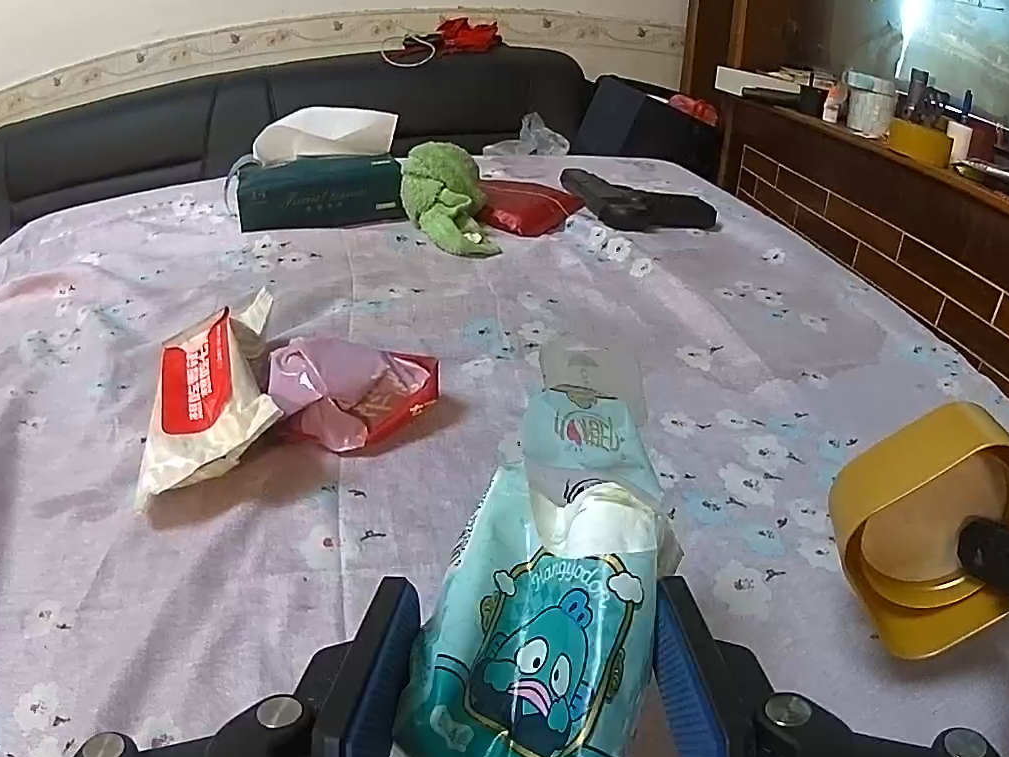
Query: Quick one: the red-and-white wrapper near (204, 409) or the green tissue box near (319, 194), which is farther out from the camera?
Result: Looks like the green tissue box.
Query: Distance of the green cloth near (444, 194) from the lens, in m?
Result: Somewhere near 0.465 meters.
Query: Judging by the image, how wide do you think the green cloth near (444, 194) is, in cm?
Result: Best guess: 6.7 centimeters.
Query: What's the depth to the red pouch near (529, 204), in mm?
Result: It's roughly 506 millimeters from the lens.
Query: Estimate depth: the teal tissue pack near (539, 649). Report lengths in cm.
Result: That's 10.0 centimeters.
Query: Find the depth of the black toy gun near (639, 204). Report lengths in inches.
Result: It's 20.7 inches away.
